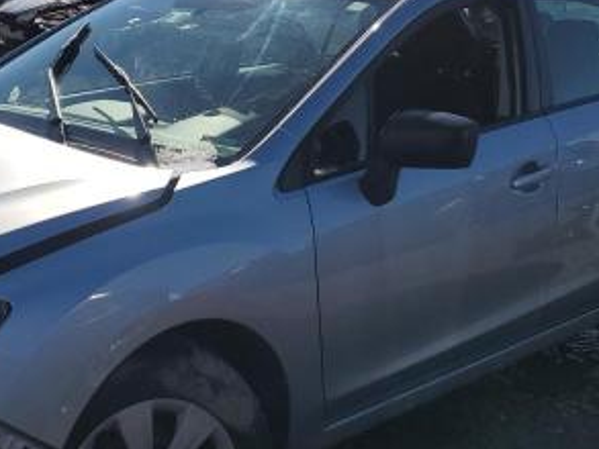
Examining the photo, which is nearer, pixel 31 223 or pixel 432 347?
pixel 31 223

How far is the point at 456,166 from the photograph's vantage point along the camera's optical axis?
318 centimetres

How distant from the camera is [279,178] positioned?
120 inches

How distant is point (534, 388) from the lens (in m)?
4.55

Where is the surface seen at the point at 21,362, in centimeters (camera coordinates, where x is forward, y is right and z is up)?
(239, -62, -31)

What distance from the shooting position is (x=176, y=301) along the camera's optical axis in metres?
2.68

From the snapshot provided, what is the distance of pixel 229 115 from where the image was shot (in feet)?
10.7

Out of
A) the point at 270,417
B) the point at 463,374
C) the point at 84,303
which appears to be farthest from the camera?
the point at 463,374

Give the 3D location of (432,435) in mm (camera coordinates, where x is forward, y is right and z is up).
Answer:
(4037, 476, -768)

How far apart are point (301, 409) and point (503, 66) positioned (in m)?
1.53

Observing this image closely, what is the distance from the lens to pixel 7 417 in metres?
2.38

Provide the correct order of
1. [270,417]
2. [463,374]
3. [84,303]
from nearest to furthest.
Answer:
[84,303], [270,417], [463,374]

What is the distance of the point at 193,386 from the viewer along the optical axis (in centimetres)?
277

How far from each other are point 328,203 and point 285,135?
229 mm

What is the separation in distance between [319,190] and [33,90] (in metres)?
1.20

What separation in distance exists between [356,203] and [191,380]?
30.2 inches

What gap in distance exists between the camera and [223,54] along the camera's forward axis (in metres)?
3.59

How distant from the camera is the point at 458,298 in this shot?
11.8 ft

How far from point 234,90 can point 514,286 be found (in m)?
1.22

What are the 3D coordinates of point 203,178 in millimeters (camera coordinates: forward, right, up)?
(2915, -260, 124)

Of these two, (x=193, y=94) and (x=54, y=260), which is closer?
(x=54, y=260)

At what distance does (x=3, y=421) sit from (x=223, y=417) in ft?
2.16
